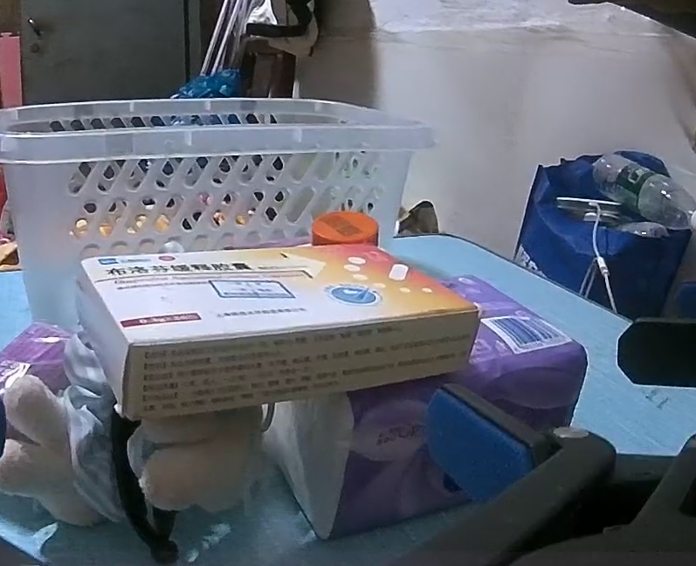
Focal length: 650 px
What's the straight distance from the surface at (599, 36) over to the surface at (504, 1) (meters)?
It's about 0.233 meters.
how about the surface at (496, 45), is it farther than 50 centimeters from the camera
yes
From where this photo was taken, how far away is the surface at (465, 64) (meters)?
Close to 1.196 meters.
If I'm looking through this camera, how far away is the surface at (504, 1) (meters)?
It's about 1.072 meters away.
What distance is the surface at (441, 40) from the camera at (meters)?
It's roughly 1.239 meters from the lens.
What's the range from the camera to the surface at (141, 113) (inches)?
Estimated at 19.3 inches.
